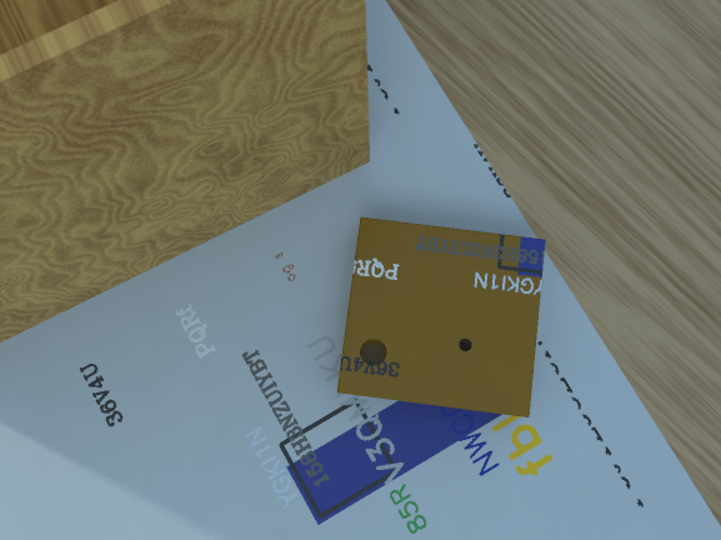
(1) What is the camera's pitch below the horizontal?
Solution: approx. 79°
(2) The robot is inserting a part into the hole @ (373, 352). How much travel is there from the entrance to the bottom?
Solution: approx. 10mm
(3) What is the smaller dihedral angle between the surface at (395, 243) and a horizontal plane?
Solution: approx. 0°
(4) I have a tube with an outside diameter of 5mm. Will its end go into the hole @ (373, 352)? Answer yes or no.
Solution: yes
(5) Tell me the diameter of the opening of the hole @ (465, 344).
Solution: approx. 5mm
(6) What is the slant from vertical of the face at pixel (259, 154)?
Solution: approx. 0°
